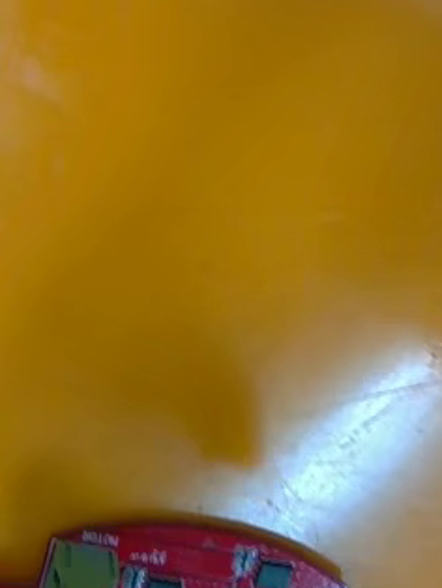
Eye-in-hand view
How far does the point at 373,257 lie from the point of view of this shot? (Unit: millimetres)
109 mm.
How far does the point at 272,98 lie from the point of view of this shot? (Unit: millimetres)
97 mm.
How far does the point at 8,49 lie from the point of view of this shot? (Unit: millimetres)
89 mm.
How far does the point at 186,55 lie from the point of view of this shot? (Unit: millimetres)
93 mm.
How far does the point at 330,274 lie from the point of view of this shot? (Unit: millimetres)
109 mm.
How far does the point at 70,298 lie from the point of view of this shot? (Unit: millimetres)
104 mm.
